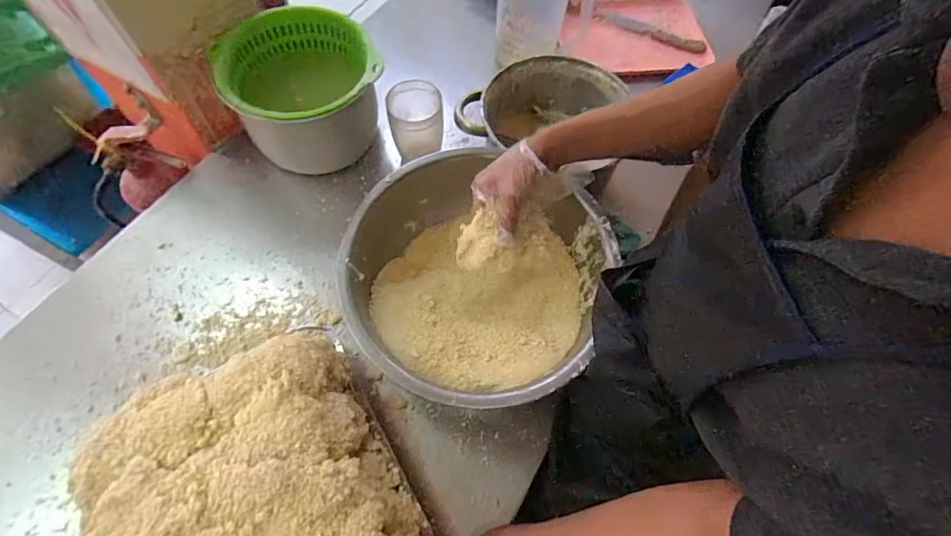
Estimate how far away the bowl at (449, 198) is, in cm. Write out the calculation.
Edge pixels: (337, 263), (617, 263)
Physical span ≈ 37.3 cm
Span in pixels = 617 - 337 = 280 px
Focal length ≈ 450 px
Distance from the camera = focal length * physical span / span in pixels = 450 * 37.3 / 280 = 59.9 cm
